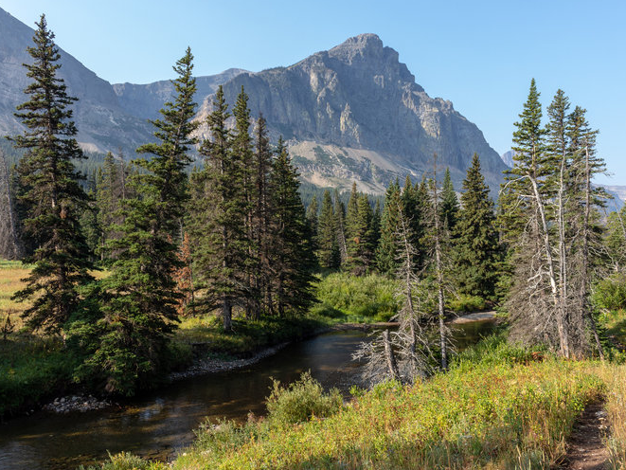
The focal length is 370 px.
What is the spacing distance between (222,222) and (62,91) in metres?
12.2

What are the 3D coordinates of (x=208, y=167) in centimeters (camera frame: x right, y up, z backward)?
(-813, 533, -2918)

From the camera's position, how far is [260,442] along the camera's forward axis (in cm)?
916

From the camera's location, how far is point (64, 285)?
2176 centimetres

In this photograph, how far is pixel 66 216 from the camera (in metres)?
21.9

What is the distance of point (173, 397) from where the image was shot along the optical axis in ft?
67.2

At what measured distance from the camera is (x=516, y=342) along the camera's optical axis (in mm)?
19327

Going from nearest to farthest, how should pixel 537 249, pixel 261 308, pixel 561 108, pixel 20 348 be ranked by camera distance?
1. pixel 537 249
2. pixel 20 348
3. pixel 561 108
4. pixel 261 308

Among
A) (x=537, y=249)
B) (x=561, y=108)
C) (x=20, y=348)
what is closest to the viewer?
(x=537, y=249)

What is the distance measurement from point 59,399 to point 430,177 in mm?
24574

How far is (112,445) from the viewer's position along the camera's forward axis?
48.8ft

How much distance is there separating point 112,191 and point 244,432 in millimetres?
63952

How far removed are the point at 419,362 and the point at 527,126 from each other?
23.0 meters

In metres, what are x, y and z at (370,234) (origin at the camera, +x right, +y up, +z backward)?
(10.35, 0.10, -64.65)

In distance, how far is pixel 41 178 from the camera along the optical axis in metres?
21.5

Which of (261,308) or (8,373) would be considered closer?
(8,373)

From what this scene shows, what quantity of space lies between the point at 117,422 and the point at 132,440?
248cm

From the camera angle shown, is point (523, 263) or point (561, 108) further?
point (561, 108)

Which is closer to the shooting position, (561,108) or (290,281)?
(561,108)

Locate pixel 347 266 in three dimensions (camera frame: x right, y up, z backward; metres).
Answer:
(6.30, -5.74, -66.46)

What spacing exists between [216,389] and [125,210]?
11654 millimetres

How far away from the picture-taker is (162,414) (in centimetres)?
1818

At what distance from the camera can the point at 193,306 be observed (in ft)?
94.9
